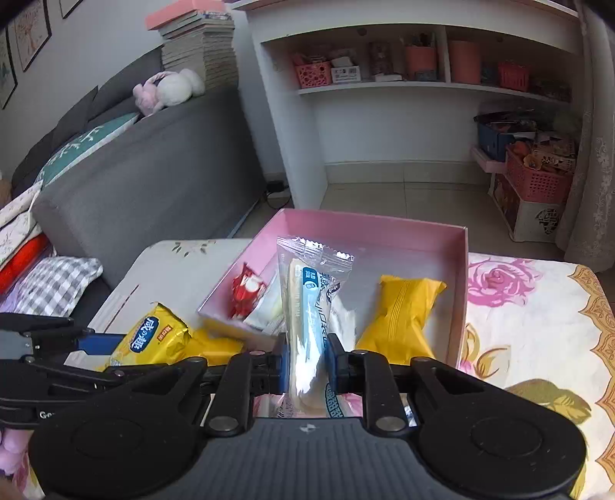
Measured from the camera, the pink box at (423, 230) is 32.1 cm away.
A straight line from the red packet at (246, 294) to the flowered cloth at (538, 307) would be 32.0 cm long.
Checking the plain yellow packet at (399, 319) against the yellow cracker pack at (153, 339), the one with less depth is the yellow cracker pack.
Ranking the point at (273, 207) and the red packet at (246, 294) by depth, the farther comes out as the point at (273, 207).
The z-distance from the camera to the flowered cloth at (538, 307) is 24.0 cm.
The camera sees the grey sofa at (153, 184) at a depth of 58.9 cm.
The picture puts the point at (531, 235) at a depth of 70.5 cm.
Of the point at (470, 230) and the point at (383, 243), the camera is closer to the point at (383, 243).
